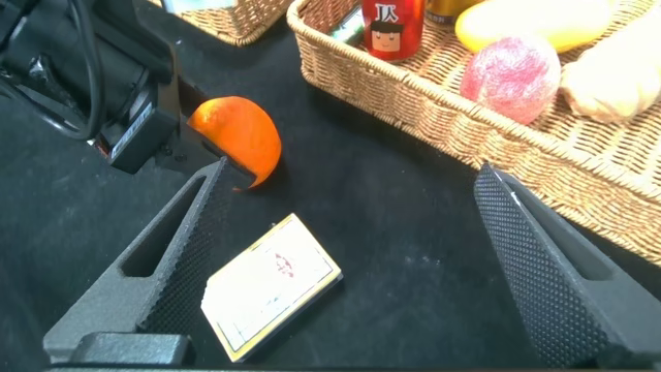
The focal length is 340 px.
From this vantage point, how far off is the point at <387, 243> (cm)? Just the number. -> 26.6
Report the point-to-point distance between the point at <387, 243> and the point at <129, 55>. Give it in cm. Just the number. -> 21.8
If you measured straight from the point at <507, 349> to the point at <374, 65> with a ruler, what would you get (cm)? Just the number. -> 22.4
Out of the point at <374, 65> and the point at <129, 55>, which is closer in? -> point at <129, 55>
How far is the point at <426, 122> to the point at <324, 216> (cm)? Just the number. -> 11.6
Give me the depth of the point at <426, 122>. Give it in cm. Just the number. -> 28.1
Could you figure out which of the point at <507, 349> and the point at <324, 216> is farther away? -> point at <324, 216>
